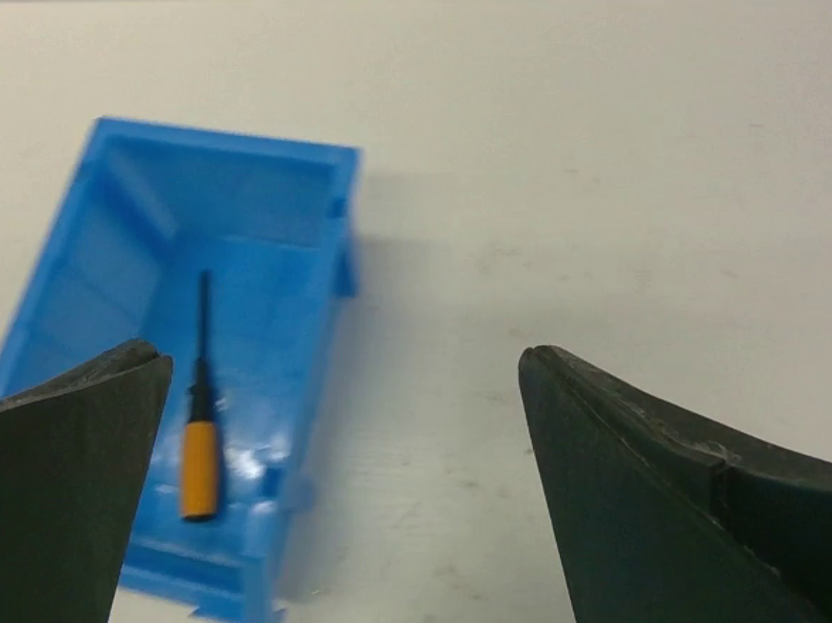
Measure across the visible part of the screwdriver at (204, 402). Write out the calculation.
True size ≈ 13.2 cm
Edge pixels: (198, 522), (209, 307)
Size in the image = √((209 - 198)² + (522 - 307)²) = 215 px
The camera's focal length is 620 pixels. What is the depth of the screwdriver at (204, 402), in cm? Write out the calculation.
Distance from the camera = focal length · true size / size in the image = 620 · 13.2 / 215 = 38.1 cm
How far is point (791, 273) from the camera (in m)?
0.388
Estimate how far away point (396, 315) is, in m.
0.395
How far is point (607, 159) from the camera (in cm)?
42.9
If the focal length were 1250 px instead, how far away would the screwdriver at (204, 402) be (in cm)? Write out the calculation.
Distance from the camera = focal length · true size / size in the image = 1250 · 13.2 / 215 = 76.7 cm
